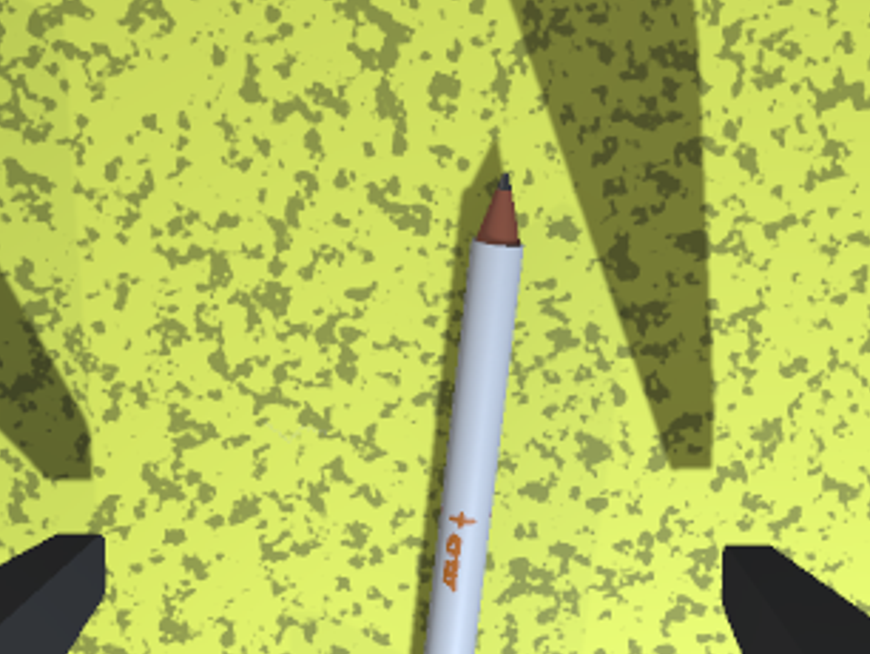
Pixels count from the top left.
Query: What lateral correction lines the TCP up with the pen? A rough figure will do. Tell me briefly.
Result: That's 1 cm right.
